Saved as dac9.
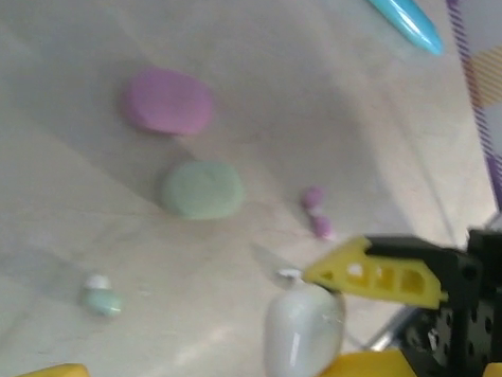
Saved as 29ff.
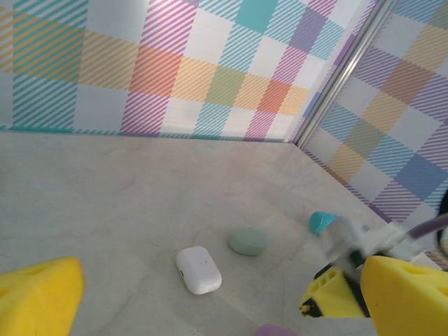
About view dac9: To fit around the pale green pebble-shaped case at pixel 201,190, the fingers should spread 4 cm.
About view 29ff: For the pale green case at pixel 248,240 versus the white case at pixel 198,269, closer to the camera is the white case.
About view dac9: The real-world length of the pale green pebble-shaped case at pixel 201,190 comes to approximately 6 cm.
